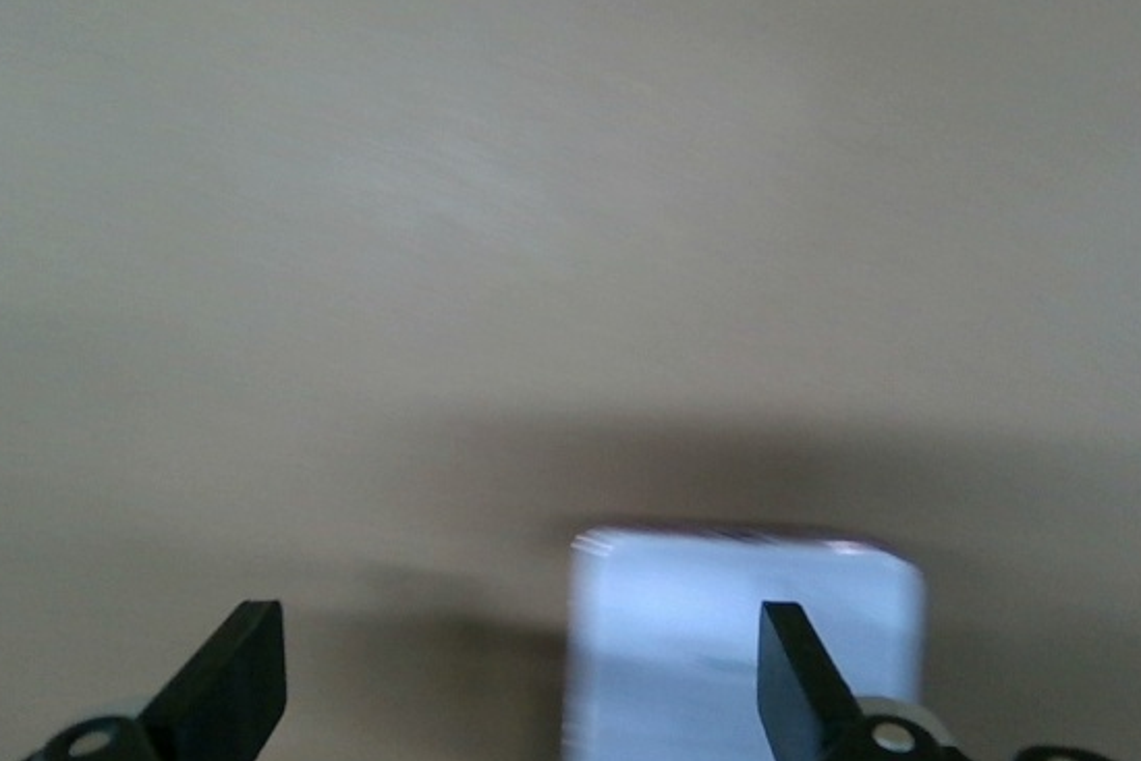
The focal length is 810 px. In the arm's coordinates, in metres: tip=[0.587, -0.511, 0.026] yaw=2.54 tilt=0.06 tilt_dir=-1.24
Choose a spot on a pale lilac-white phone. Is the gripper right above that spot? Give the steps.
Pale lilac-white phone: at (660, 730)
Where the gripper would land: (538, 561)
Gap right in the image ≈ 0.029 m
Gap up in the image ≈ -0.035 m
Image right, in the arm's axes = (cos(yaw), sin(yaw)) = (cos(2.54), sin(2.54)) = (-0.824, 0.566)
Image up, in the arm's axes = (-sin(yaw), cos(yaw)) = (-0.566, -0.824)
Move = gap right * image right + gap up * image up = 0.029 * (-0.824, 0.566) + (-0.035) * (-0.566, -0.824) = (-0.004, 0.045) m
Goal = tip + move = (0.587, -0.511) + (-0.004, 0.045) = (0.583, -0.466) m
Distance to move = sqrt((-0.004)^2 + 0.045^2) = 0.045 m
Lined up (within 0.02 m)? 0.045 >= 0.02, so no
